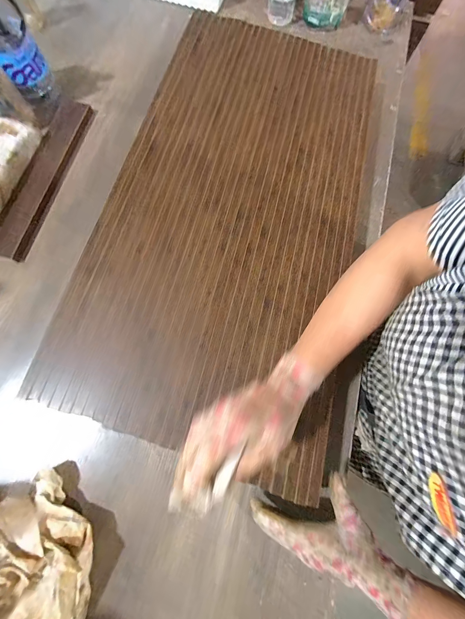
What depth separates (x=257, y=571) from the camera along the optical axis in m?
0.36

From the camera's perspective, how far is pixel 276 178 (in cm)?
46.1

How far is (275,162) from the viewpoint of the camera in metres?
0.48

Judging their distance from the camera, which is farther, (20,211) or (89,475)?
(20,211)

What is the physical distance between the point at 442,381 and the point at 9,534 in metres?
0.51

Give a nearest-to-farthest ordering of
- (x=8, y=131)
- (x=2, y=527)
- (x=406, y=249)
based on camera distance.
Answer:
(x=406, y=249)
(x=2, y=527)
(x=8, y=131)

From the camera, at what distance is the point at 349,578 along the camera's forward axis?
286 mm

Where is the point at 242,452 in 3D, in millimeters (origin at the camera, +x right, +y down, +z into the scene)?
(10, 139, 252)

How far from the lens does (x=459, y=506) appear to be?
19.3cm

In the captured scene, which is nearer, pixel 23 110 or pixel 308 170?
pixel 308 170

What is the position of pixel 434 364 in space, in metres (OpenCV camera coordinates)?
(0.164, 0.045, 0.203)

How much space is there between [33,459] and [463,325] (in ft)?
1.82

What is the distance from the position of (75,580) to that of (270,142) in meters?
0.71

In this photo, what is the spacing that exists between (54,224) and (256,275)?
404 mm

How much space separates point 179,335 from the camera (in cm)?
39.5

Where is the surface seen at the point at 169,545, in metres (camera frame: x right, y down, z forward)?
(-0.086, 0.332, 0.369)

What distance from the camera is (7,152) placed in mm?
504

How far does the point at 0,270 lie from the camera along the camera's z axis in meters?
0.48

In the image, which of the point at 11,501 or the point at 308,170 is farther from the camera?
the point at 308,170

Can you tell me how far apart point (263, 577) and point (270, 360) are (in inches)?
11.72

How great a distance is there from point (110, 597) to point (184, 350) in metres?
0.32

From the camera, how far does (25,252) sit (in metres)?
0.51

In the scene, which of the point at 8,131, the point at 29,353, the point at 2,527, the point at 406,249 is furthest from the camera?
the point at 8,131
